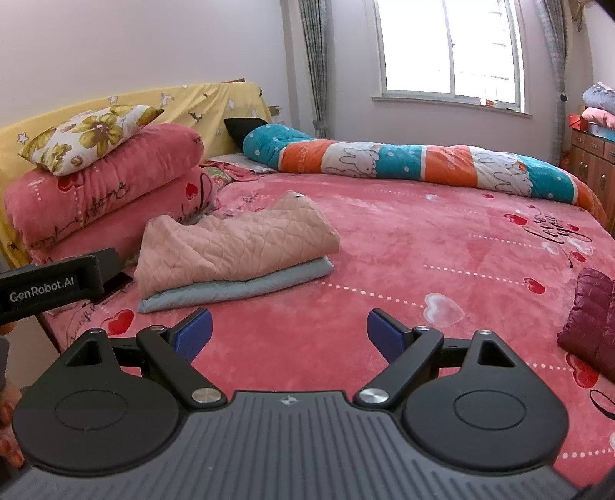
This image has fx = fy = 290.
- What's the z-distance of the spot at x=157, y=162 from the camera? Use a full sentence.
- Seen from the camera, the spot at x=157, y=162 lies at a depth of 67.4 centimetres.
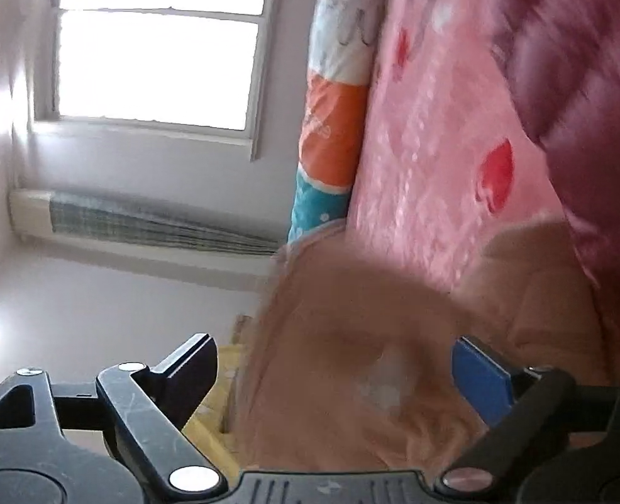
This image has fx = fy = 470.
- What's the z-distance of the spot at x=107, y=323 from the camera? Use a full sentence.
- Seen from the camera, the spot at x=107, y=323 lies at a depth of 244.3 centimetres.
